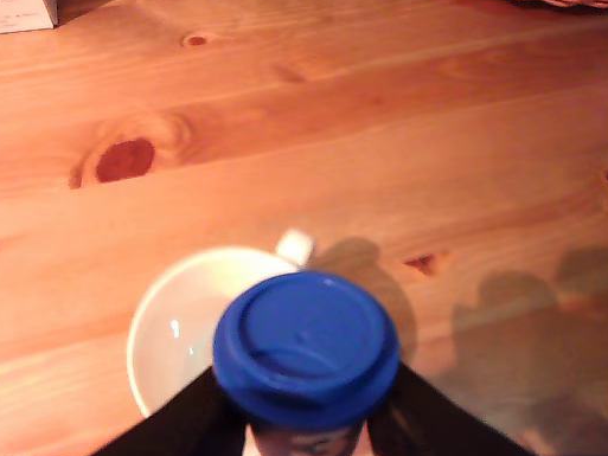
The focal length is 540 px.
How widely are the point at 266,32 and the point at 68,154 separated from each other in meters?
0.161

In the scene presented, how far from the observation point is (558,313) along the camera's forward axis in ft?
1.042

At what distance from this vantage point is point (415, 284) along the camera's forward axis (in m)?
0.315

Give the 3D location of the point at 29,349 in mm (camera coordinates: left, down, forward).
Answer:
(144, 64, 276)

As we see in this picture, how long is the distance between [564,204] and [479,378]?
130 millimetres

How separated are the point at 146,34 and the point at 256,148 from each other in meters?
0.118

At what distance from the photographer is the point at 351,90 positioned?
369 millimetres

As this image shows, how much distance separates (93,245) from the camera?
30.4 cm

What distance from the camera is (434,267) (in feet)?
1.055

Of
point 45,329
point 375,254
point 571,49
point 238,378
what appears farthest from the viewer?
point 571,49

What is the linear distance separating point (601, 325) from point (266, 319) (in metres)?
0.283

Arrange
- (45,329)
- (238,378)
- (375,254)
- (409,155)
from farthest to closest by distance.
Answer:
(409,155)
(375,254)
(45,329)
(238,378)

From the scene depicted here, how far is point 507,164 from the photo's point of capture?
0.357 meters

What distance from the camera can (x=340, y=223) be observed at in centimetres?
32.7

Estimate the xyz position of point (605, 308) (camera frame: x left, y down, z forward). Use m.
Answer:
(-0.174, 0.047, 0.322)

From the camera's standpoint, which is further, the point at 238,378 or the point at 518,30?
the point at 518,30

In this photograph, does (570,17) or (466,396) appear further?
(570,17)

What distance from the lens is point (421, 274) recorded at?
31.9 centimetres

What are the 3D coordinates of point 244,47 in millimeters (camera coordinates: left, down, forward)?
(41, -126, 376)

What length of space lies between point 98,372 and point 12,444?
51 mm

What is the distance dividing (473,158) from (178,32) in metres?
0.218

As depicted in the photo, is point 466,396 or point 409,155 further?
point 409,155

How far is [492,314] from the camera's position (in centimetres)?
31.3
